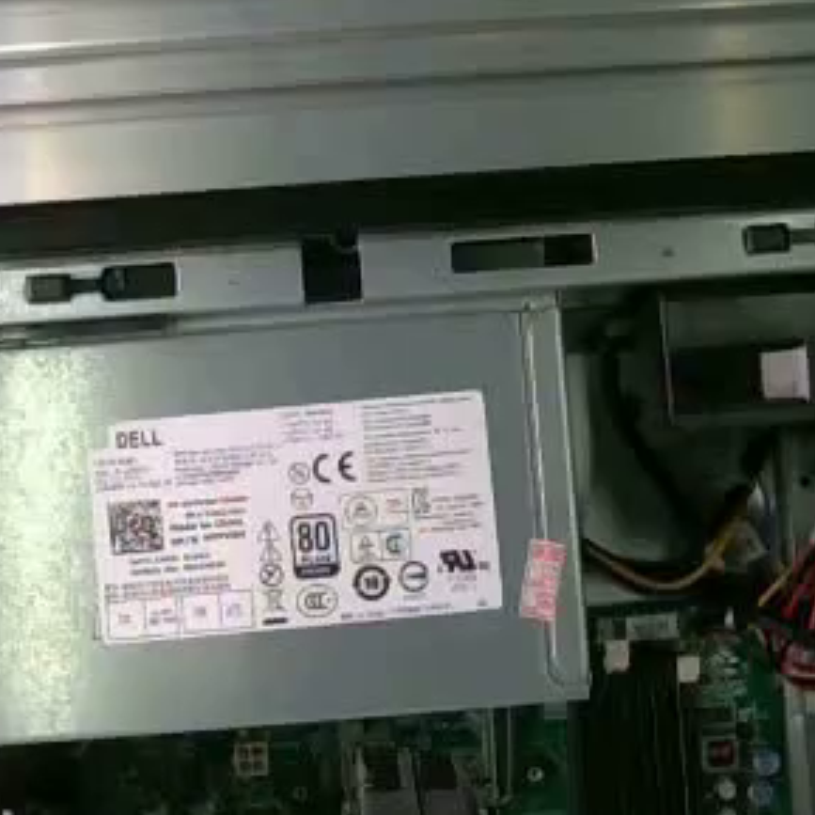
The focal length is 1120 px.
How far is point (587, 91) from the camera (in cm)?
38.3
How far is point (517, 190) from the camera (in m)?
0.21
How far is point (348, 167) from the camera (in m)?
0.38
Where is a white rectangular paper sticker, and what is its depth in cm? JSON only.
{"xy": [294, 514], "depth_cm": 21.6}
